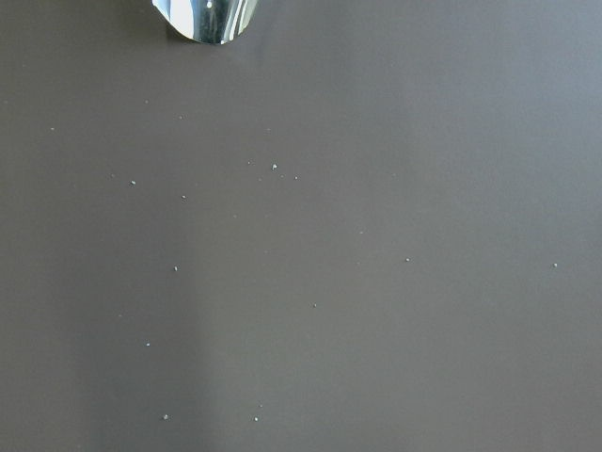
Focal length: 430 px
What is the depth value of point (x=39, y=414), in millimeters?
321 mm.
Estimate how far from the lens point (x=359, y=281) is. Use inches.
13 in.
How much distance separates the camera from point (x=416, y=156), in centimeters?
33 cm.
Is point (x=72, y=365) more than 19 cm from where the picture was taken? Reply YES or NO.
YES.
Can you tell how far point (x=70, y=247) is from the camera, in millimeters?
317 mm.
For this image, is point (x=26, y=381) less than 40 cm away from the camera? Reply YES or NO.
YES.
